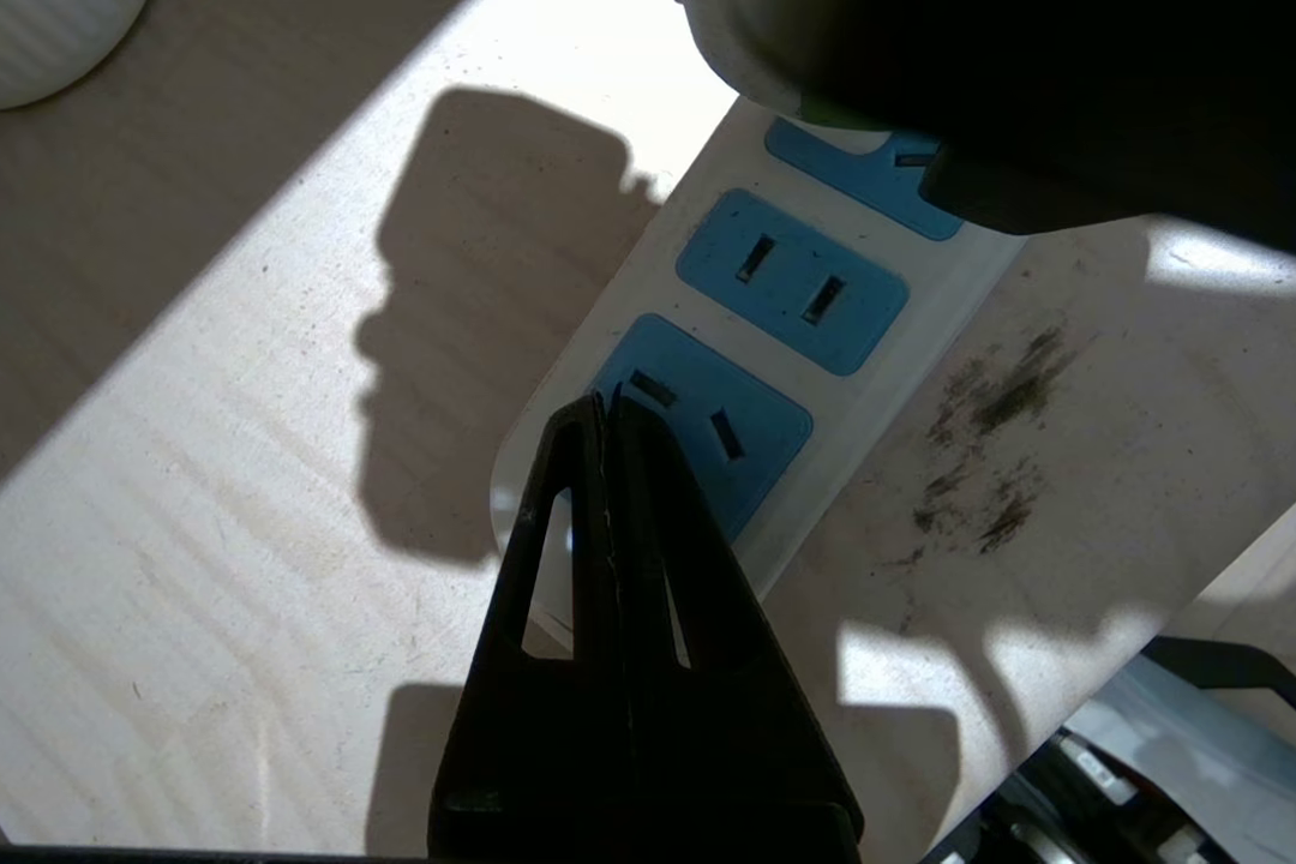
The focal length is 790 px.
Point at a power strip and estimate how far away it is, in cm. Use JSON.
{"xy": [790, 276], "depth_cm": 12.5}
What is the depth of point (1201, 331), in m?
0.15
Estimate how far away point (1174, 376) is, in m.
0.15
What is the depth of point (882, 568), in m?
0.15
